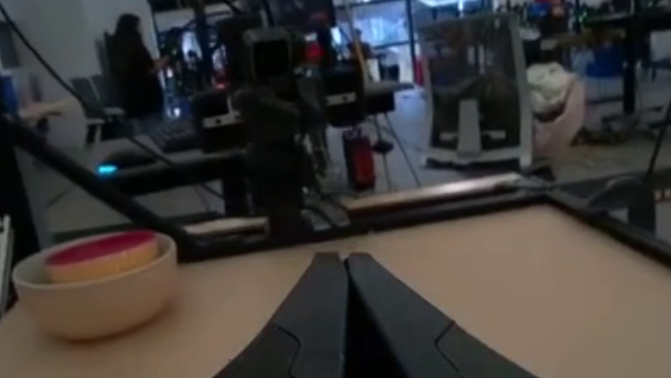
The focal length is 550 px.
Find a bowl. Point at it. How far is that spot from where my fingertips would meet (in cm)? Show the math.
Where the fingertips would meet: at (343, 273), depth ≈ 10.9 cm
Bowl: at (87, 311), depth ≈ 53.4 cm
Ahead = object depth - fingertip depth = 53.4 - 10.9 = 42.5 cm
Right of the fingertips ≈ -20.8 cm
Down from the fingertips ≈ 10.9 cm
Straight-line distance = √(ahead² + right² + down²) = √(42.5² + (-20.8)² + 10.9²) = 48.6 cm
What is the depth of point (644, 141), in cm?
392.2
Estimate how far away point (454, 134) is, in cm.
258.2
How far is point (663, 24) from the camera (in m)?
3.910
